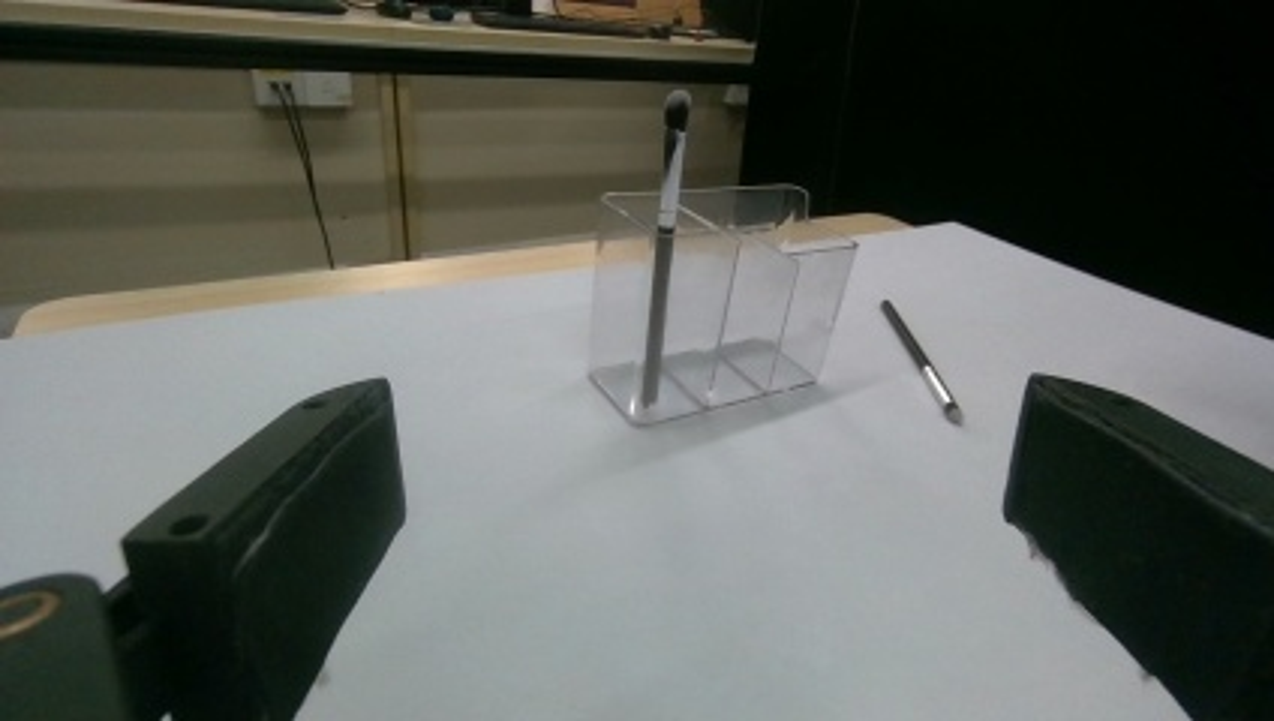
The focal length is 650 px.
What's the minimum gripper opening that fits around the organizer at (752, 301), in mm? 132 mm.
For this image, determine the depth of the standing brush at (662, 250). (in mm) 277 mm.
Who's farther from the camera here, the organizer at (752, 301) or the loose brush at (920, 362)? The loose brush.
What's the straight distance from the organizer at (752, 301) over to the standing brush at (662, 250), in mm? 64 mm.
